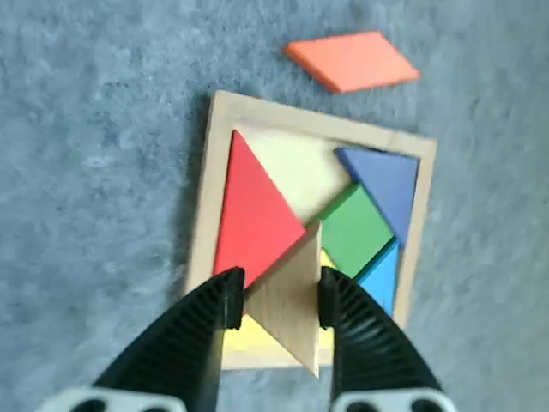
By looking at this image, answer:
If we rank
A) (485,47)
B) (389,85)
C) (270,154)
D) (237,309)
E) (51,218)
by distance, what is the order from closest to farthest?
1. (237,309)
2. (51,218)
3. (270,154)
4. (389,85)
5. (485,47)

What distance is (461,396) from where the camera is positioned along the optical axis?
260 millimetres

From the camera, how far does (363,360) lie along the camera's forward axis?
8.7 centimetres

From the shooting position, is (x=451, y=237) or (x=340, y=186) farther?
(x=451, y=237)

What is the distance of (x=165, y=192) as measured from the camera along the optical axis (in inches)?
6.64

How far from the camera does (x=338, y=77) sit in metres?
0.188

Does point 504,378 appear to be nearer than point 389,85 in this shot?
No

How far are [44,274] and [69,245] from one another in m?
0.014

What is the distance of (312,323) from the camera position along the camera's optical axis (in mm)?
118

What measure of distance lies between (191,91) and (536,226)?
24.8 centimetres

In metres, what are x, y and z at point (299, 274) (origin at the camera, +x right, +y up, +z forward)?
(0.004, -0.021, 0.122)

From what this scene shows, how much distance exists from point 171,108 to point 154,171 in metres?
0.028

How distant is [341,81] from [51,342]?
170 millimetres

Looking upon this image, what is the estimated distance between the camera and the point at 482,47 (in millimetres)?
232

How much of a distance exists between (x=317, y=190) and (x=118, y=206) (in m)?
0.092

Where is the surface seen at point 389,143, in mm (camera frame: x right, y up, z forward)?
(55, 33, 206)

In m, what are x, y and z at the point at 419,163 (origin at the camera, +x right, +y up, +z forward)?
(0.074, 0.024, 0.216)

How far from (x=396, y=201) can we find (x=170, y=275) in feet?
0.401

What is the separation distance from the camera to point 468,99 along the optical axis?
232 millimetres

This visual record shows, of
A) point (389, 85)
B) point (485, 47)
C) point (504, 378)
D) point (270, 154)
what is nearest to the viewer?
point (270, 154)

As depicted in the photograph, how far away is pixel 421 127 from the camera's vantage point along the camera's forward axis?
0.221 meters

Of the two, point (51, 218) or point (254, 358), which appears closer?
point (51, 218)

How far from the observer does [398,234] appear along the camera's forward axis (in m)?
0.213
